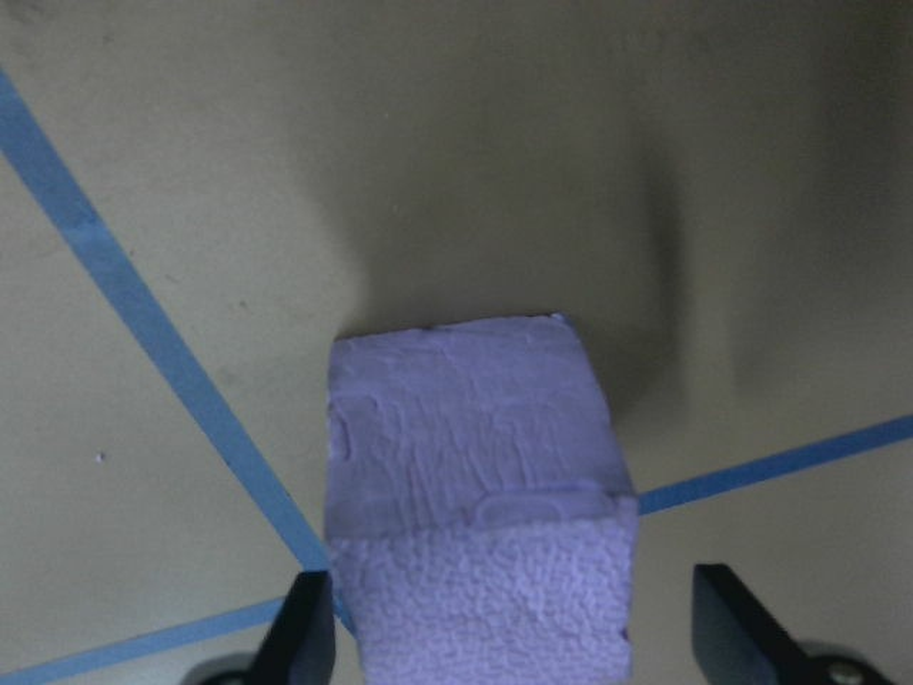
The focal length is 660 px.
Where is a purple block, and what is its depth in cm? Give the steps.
Location: (478, 493)
Edges: (325, 500), (635, 500)
Size in pixels = 635 - 325 = 310 px
Real size ≈ 5.6 cm
Depth = focal length · real size / size in pixels = 660 · 5.6 / 310 = 11.9 cm
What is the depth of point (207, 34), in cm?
12.6
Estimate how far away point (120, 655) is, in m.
0.23
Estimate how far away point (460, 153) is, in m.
0.14
